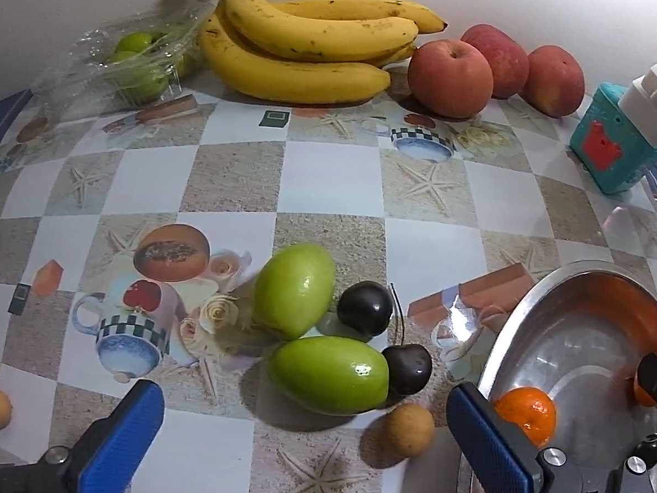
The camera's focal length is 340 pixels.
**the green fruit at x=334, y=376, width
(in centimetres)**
3.6

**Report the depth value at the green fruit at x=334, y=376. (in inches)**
5.6

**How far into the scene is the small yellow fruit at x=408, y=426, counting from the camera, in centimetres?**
14.1

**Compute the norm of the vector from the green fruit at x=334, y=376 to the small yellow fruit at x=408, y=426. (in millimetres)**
43

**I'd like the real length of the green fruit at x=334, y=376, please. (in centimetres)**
5.4

